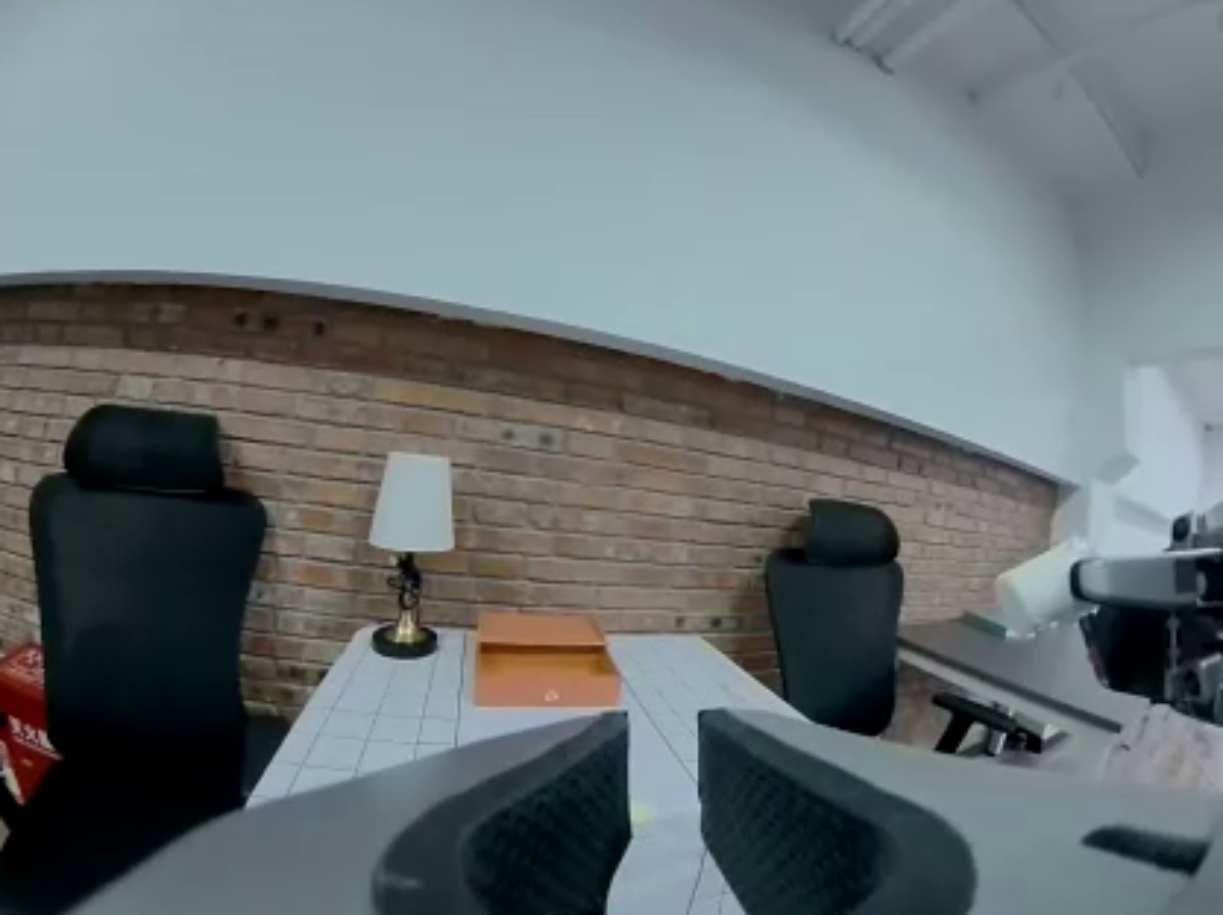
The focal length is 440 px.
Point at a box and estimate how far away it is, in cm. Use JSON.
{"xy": [529, 661], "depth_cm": 79.3}
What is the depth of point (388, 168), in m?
0.698
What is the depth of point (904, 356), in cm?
119.4
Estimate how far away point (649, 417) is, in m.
1.075
